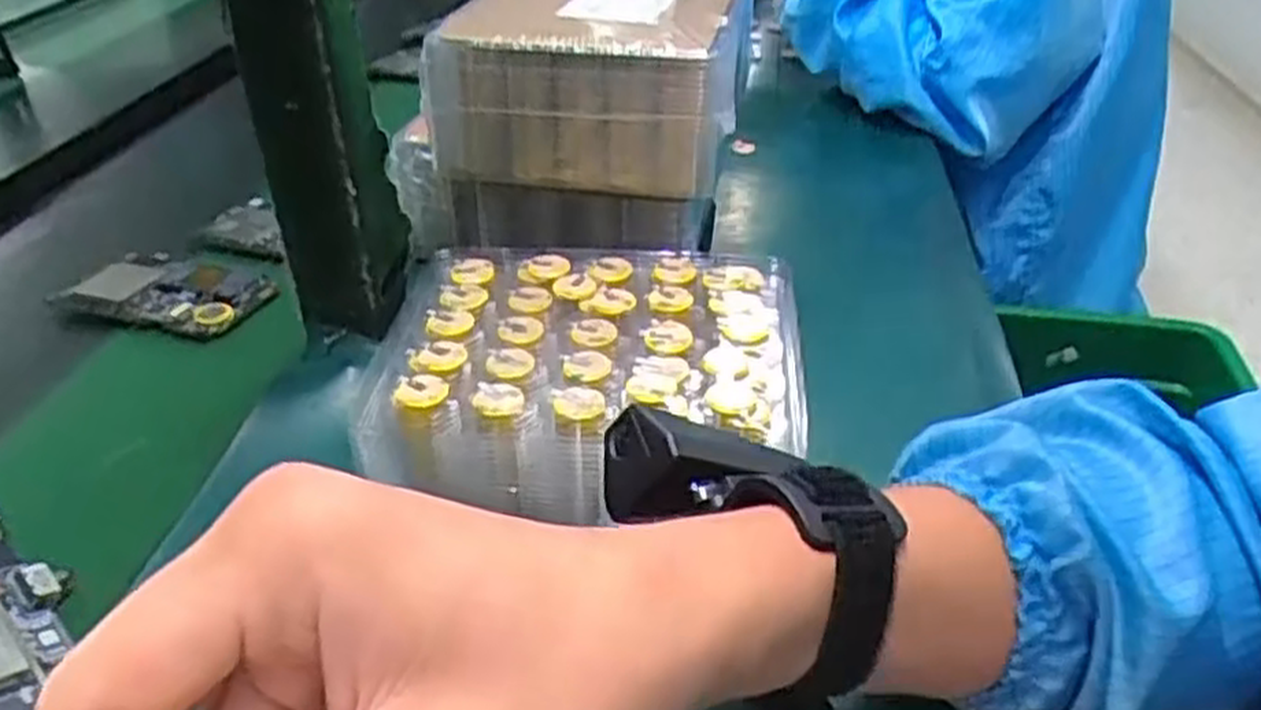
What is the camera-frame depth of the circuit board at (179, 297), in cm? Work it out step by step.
Opposite edges: (50, 301), (278, 287)
True size across the view ≈ 13.4 cm
Apparent size = √((278 - 50)² + (301 - 287)²) = 228 px
Focal length ≈ 970 px
Depth = focal length × true size / apparent size = 970 × 13.4 / 228 = 57.0 cm
